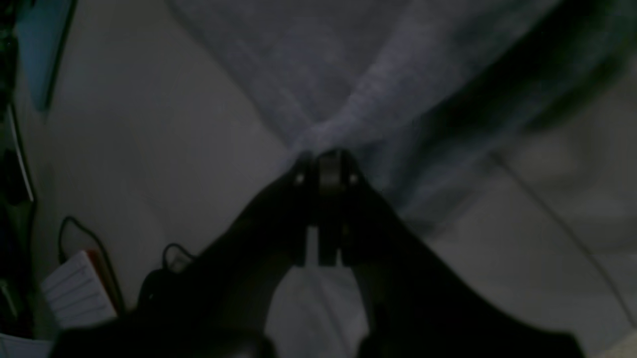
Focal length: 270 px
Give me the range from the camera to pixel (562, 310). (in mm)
122 millimeters
